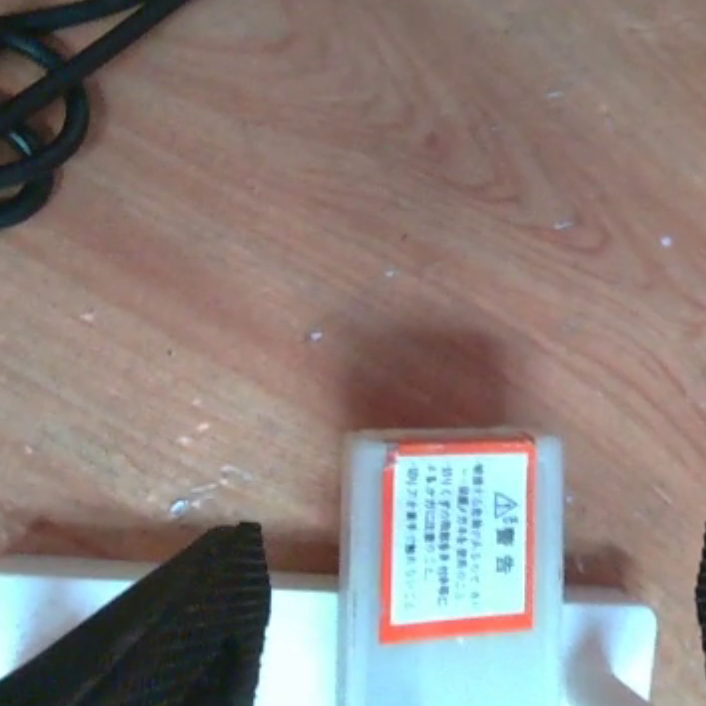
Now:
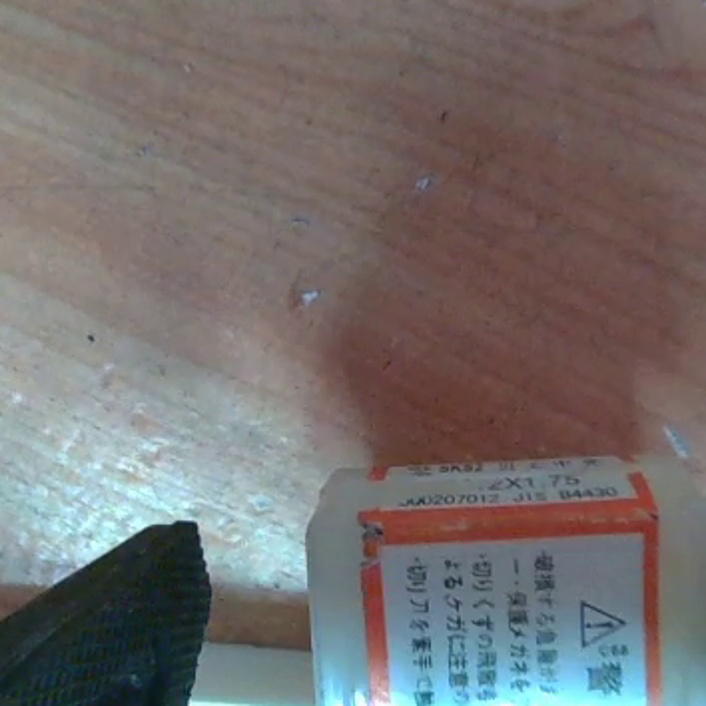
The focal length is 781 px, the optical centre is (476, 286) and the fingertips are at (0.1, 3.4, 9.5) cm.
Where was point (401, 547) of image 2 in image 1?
[406, 457]
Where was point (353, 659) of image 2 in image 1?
[374, 526]
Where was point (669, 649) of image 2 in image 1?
[537, 520]
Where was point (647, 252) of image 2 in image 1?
[511, 324]
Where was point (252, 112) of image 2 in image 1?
[293, 221]
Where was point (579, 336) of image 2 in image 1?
[472, 369]
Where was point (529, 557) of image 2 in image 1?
[471, 465]
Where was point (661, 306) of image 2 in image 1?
[517, 355]
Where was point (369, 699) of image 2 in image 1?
[381, 550]
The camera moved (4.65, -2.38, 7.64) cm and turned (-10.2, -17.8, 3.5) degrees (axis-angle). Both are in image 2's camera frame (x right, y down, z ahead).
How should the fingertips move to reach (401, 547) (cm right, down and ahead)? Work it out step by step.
In image 1: (406, 457)
Lens distortion: small
Corrected for the turn = (406, 457) rotated by (10.2, 17.8, -3.5) degrees = (657, 313)
Parallax in x = 657 − 401 = 256 px
Pixels from centre = 657 − 476 = 181 px
Depth = (focal length × move right − pixels from centre × move ahead) / parallax = (781 × 4.65 − 181 × 7.64) / 256 = (3631.65 − 1382.84) / 256 = 2248.81 / 256 = 8.8 cm
Right of the camera = (x − centre x) × depth / focal length = (401 − 476) × 8.8 / 781 = -0.8 cm
Down from the camera = (y − centre y) × depth / focal length = (547 − 286) × 8.8 / 781 = 2.9 cm
Offset = (right, down, depth) − fingertips = (-0.8, 2.9, 8.8) − (0.1, 3.4, 9.5) = (-0.9, -0.5, -0.7) cm
Between the fingers? yes
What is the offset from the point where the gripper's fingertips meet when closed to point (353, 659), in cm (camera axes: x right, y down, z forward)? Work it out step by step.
In image 1: (374, 526)
Lens distortion: small
Corrected for the turn = (374, 526) rotated by (10.2, 17.8, -3.5) degrees = (629, 379)
Parallax in y = 379 − 659 = -280 px
Pixels from centre = 379 − 286 = 93 px
Depth = (focal length × move down − pixels from centre × move ahead) / parallax = (781 × (-2.38) − 93 × 7.64) / (-280) = (-1858.78 − 710.52) / (-280) = -2569.3 / (-280) = 9.2 cm
Right of the camera = (x − centre x) × depth / focal length = (353 − 476) × 9.2 / 781 = -1.4 cm
Down from the camera = (y − centre y) × depth / focal length = (659 − 286) × 9.2 / 781 = 4.4 cm
Offset = (right, down, depth) − fingertips = (-1.4, 4.4, 9.2) − (0.1, 3.4, 9.5) = (-1.5, 1.0, -0.3) cm
Between the fingers? yes
